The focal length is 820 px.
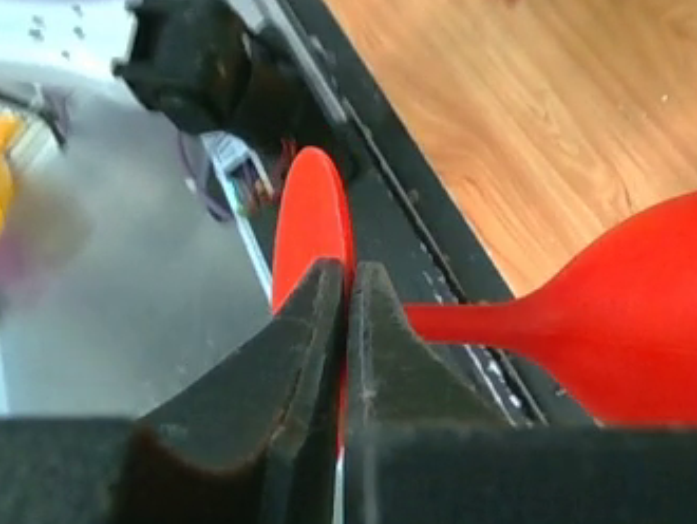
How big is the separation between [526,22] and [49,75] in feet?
1.065

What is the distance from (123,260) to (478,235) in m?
0.383

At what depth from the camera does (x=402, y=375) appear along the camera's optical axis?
93 mm

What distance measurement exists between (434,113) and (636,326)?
15.61 inches

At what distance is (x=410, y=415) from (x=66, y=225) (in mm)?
826

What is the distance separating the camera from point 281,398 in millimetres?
86

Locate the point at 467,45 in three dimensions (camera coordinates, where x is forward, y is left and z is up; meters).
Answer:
(0.556, -0.083, 0.150)

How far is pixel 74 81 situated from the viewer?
56.2cm

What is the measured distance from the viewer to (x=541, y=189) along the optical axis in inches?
19.32

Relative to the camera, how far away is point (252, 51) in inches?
23.29

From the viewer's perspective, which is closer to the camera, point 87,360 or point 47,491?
point 47,491

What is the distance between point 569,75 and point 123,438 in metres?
0.498

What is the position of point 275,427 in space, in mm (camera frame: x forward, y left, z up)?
(77, 7, -15)

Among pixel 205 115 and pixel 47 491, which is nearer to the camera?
pixel 47 491

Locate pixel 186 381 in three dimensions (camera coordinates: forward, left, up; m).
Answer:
(0.663, 0.126, -0.092)

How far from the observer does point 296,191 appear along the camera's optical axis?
0.627ft

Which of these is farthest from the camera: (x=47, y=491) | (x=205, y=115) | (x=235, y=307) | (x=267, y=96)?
(x=235, y=307)

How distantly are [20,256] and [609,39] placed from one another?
2.206ft

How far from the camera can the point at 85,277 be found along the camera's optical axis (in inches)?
31.52

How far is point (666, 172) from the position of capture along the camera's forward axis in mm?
440

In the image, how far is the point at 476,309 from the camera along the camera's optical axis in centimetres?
18.8

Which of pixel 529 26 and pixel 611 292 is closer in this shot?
pixel 611 292

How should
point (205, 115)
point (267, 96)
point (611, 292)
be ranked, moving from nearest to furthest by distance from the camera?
point (611, 292)
point (205, 115)
point (267, 96)
